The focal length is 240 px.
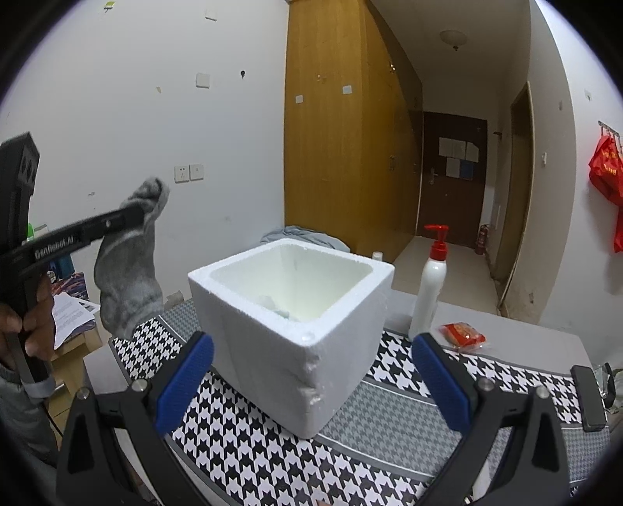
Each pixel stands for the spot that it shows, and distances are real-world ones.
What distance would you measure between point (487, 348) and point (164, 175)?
4.350 ft

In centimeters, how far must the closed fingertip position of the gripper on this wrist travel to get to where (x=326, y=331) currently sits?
4.1

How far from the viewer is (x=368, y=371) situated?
12.70 inches

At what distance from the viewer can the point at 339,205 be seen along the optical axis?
1.506m

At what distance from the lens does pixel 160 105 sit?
0.766m

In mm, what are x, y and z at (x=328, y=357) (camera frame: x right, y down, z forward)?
(13, 72, 177)

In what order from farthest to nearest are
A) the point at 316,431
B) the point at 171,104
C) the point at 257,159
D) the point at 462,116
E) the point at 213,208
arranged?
the point at 462,116 → the point at 257,159 → the point at 213,208 → the point at 171,104 → the point at 316,431

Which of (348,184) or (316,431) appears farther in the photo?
(348,184)

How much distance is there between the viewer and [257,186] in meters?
1.470

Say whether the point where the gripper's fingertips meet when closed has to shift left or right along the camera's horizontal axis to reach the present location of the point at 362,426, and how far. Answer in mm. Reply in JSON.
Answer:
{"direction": "right", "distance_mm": 60}

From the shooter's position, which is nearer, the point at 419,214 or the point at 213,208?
the point at 213,208

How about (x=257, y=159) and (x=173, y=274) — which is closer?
(x=173, y=274)

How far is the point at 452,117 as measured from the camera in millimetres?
2645

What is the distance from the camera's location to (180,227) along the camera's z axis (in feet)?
3.575

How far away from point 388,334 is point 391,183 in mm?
1852

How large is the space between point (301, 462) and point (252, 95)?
1.656 meters

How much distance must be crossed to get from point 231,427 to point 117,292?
201mm

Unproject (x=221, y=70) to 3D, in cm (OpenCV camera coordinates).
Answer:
(-51.3, -110.0, 94.0)

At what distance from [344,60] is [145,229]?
159.2 cm

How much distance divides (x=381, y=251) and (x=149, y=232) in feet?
6.789

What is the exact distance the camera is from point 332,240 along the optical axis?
5.006ft

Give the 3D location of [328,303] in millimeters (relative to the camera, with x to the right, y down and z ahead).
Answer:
(23, 56, 341)

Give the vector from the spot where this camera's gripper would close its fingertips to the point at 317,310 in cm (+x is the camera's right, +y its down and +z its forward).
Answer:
(0.7, 3.3, 22.9)

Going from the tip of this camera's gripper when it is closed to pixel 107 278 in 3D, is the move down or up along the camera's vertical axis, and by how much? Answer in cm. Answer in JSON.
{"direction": "up", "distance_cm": 2.5}

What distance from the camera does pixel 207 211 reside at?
3.947 feet

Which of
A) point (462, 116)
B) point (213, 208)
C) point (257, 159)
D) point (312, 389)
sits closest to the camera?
point (312, 389)

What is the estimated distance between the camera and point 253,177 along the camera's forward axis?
4.652 feet
